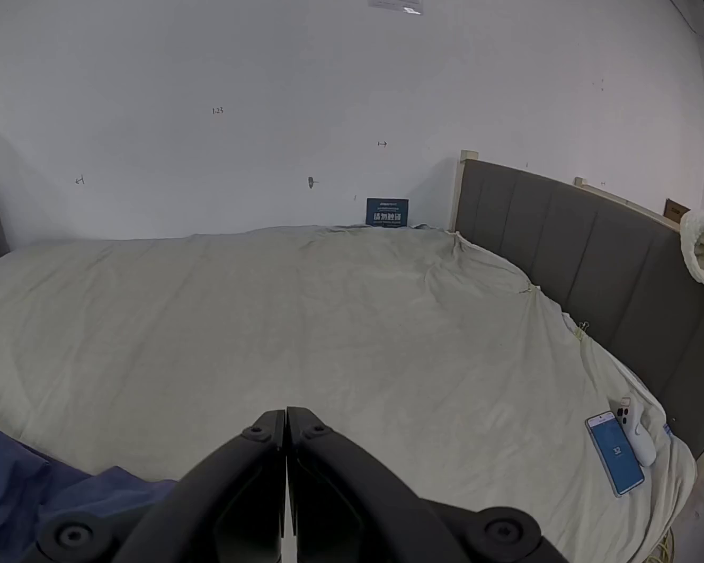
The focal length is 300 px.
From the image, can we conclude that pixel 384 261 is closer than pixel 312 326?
No

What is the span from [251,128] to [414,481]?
3.642 feet

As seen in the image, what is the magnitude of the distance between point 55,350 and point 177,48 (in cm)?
106.6

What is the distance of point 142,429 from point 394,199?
113.3 cm

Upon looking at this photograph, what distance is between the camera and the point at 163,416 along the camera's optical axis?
33.5 cm

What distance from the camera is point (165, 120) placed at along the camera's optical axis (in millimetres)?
856

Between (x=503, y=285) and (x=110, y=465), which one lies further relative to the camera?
(x=503, y=285)

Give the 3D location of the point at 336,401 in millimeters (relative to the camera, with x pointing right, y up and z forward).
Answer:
(-18, -173, 414)

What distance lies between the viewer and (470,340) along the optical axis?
1.813ft

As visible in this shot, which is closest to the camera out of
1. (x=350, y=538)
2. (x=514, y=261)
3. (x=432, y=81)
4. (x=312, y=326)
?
(x=350, y=538)

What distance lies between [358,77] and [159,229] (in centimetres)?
98.2

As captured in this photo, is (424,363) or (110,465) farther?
(424,363)

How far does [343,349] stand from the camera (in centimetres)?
51.4

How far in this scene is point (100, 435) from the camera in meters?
0.274

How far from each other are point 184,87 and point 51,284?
0.819 meters

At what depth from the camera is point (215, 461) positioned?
6.4cm

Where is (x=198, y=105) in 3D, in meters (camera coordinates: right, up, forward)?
(-0.524, 0.646, 0.868)

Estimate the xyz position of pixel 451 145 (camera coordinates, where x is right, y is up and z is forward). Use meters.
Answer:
(0.431, 0.551, 1.140)

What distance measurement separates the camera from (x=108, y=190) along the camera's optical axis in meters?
0.903

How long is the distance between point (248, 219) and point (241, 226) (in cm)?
4.3

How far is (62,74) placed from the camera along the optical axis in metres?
0.613

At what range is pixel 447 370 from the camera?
1.583 ft

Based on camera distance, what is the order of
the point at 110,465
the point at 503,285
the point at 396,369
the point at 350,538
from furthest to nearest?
the point at 503,285 > the point at 396,369 > the point at 110,465 > the point at 350,538
